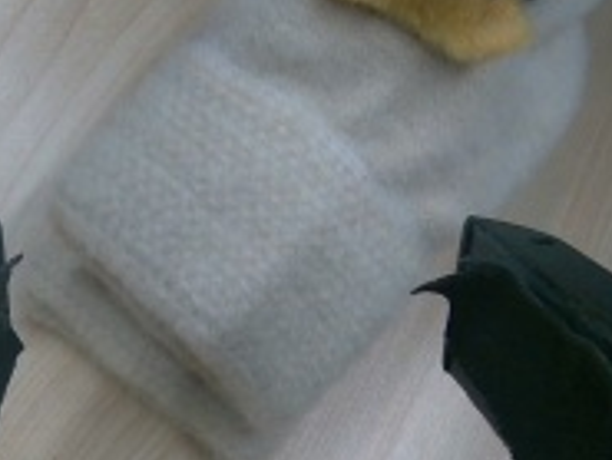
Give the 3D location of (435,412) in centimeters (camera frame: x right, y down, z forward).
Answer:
(3.4, 5.0, 20.0)

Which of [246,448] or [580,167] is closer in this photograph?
[246,448]

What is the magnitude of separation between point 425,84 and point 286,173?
0.105ft

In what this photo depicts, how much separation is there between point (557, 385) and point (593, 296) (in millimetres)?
11

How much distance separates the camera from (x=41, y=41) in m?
0.209

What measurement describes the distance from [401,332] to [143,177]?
0.303 feet

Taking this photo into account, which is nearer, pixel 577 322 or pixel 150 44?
pixel 577 322

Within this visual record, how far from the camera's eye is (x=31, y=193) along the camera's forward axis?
0.187m

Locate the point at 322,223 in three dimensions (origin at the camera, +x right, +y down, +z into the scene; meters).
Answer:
(0.003, -0.001, 0.151)

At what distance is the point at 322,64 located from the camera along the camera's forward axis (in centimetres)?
14.6

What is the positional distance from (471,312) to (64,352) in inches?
4.24

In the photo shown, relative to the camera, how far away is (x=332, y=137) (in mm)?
149

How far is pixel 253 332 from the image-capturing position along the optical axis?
151 mm

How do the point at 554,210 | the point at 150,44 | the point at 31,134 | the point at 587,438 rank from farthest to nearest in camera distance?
1. the point at 554,210
2. the point at 150,44
3. the point at 31,134
4. the point at 587,438

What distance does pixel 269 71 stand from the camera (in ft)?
0.488

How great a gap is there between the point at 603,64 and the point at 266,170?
18.5cm

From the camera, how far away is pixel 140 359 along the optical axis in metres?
0.162

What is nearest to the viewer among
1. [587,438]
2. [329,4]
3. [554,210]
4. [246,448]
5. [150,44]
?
[587,438]

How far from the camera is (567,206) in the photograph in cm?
24.9

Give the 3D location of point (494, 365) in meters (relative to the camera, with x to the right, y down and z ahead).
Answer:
(0.024, 0.018, 0.100)

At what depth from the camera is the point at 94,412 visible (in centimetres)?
16.7

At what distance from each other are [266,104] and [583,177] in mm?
148

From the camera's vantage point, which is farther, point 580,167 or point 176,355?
point 580,167
